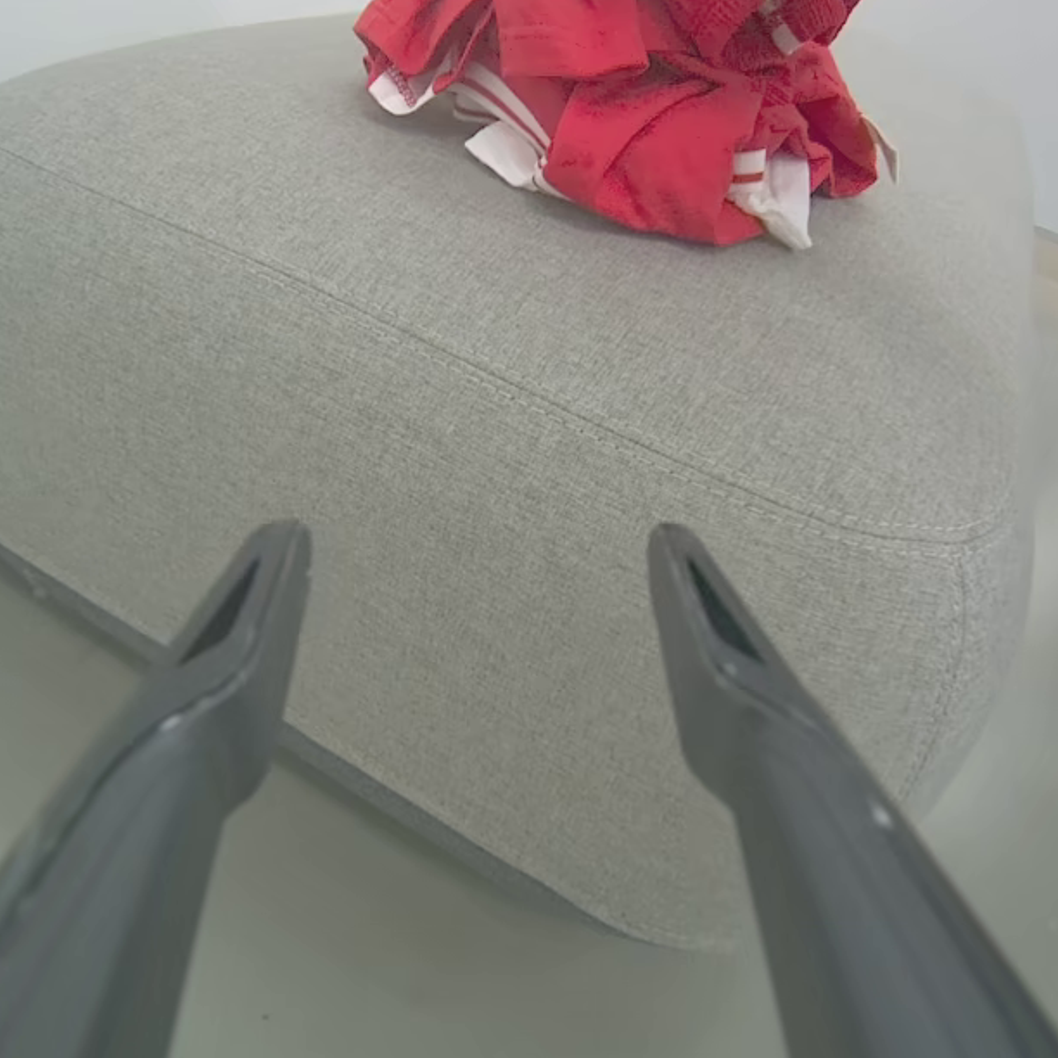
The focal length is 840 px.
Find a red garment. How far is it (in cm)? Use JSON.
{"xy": [623, 9], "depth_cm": 33.3}
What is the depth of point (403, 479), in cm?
32.4
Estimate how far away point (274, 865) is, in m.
0.488
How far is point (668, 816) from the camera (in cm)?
33.9
